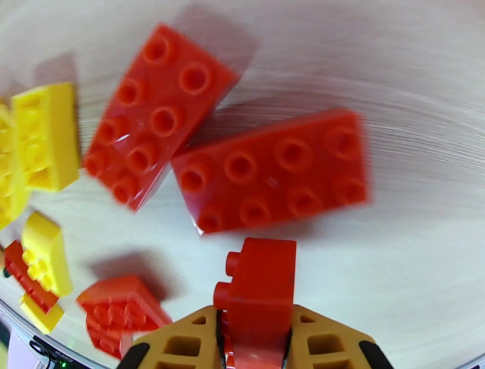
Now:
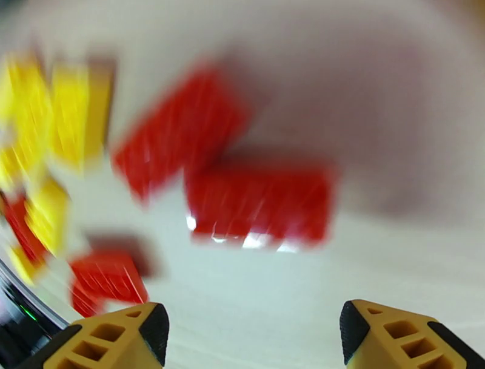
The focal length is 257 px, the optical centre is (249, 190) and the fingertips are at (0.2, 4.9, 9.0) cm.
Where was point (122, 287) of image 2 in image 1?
[136, 315]
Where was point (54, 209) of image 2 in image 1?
[42, 241]
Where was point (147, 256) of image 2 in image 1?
[158, 274]
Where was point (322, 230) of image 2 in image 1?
[360, 188]
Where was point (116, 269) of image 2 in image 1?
[125, 296]
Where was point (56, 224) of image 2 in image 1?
[50, 258]
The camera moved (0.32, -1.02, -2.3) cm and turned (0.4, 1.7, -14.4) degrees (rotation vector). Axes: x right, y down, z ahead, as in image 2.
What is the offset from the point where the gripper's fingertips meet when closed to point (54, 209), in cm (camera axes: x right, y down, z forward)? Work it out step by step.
In image 1: (42, 241)
Lens distortion: too large to triangulate
Depth by eye: about 13.5 cm
Right of the camera: about -13.5 cm
Down from the camera: about 1.3 cm
From the fingertips = (right, down, depth) - fingertips = (-13.5, 1.3, 13.5) - (0.2, 4.9, 9.0) = (-13.7, -3.6, 4.5) cm
Is that point where the fingertips would close? no
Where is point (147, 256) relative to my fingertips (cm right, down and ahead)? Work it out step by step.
In image 1: (158, 274)
Lens distortion: too large to triangulate
Depth by eye: about 14.9 cm
Right of the camera: about -6.5 cm
Down from the camera: about 4.2 cm
From the fingertips = (right, down, depth) - fingertips = (-6.5, 4.2, 14.9) - (0.2, 4.9, 9.0) = (-6.7, -0.7, 5.9) cm
Is that point where the fingertips would close? no
